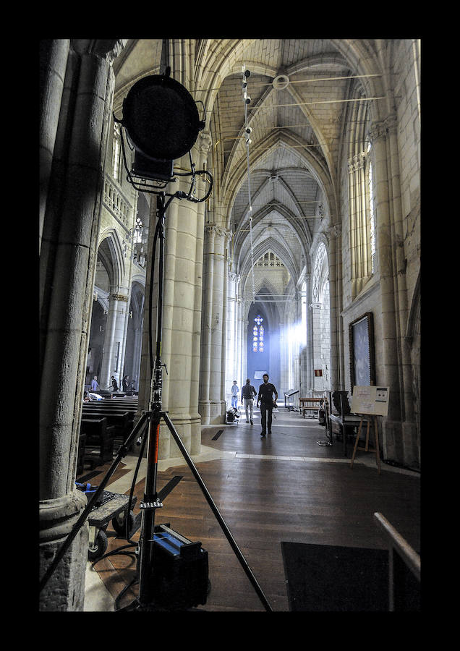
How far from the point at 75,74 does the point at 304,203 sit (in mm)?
16582

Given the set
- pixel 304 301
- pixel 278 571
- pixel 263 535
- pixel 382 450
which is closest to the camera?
pixel 278 571

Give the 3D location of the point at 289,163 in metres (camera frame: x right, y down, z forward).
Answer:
(2.62, -7.13, 14.67)

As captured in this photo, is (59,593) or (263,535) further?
(263,535)

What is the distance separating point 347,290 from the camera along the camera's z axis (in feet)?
31.4

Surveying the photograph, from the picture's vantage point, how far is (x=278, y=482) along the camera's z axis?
4199mm

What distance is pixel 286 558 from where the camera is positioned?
229 centimetres

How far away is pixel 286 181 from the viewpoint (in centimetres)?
1602

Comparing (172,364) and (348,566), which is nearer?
(348,566)

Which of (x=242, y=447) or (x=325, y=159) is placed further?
(x=325, y=159)

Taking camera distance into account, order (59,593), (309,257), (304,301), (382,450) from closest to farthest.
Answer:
1. (59,593)
2. (382,450)
3. (309,257)
4. (304,301)

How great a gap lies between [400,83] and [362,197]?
10.3ft

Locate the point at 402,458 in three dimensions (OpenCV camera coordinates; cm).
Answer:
(291, 225, 563)

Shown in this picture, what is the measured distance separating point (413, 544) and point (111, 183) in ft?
56.0

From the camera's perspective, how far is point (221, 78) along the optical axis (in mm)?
7238

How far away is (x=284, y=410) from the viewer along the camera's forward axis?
18672 mm

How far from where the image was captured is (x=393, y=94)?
6.55 meters

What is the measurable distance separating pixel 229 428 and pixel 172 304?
5.33 meters

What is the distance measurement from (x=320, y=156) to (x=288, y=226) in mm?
8593

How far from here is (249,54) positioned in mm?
8992

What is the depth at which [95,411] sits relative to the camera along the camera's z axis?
6.35 metres

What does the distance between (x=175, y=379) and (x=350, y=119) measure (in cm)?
935

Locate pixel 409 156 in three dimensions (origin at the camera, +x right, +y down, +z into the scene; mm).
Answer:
(3200, -3007, 5945)
